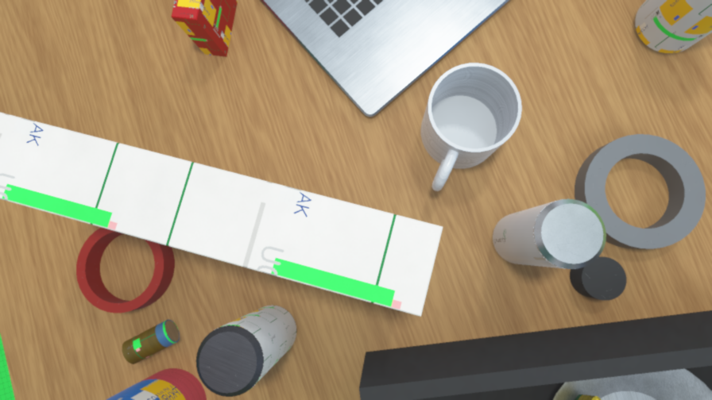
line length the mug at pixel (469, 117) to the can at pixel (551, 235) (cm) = 18.8
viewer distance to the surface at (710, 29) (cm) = 41.2
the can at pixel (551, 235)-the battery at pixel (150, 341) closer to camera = can
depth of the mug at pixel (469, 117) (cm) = 46.8
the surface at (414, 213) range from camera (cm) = 46.4
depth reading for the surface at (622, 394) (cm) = 42.3
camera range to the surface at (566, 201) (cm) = 32.6
